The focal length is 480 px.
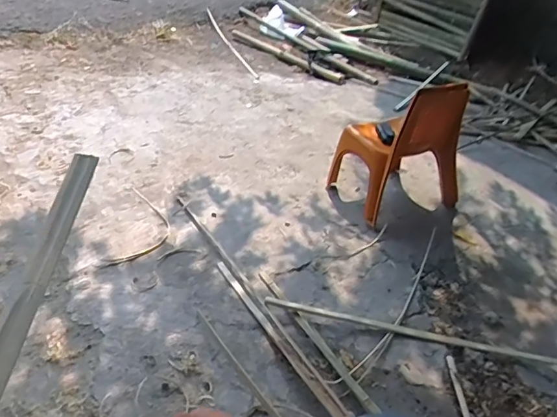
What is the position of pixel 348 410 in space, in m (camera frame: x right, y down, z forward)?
(0.143, 0.413, 0.978)

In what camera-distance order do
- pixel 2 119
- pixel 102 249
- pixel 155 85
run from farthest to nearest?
pixel 155 85 > pixel 2 119 > pixel 102 249

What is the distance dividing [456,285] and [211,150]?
108.4cm

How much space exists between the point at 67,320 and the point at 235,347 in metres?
0.390

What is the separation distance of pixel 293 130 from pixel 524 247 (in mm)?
1097

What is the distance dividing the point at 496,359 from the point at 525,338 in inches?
7.05

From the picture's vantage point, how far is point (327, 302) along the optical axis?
4.128ft

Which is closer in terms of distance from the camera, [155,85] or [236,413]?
[236,413]

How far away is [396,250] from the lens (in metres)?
1.471

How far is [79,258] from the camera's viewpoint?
1.287 m

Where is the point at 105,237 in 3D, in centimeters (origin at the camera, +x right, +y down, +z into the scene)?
(-49.8, 8.5, 137.7)

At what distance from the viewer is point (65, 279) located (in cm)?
121.7

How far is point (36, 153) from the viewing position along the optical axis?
179.2 cm

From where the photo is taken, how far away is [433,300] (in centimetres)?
133.7

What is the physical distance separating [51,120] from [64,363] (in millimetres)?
1402

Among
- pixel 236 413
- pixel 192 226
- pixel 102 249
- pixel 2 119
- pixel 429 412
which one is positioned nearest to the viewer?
pixel 236 413

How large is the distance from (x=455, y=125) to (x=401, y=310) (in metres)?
0.797

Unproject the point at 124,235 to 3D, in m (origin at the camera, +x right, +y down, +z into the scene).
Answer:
(-0.450, 0.079, 1.402)

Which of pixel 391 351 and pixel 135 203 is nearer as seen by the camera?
pixel 391 351

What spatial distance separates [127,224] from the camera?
1449mm

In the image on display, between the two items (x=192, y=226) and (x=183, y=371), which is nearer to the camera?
(x=183, y=371)

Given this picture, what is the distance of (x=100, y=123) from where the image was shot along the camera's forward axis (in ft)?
6.853

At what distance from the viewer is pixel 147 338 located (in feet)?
3.523
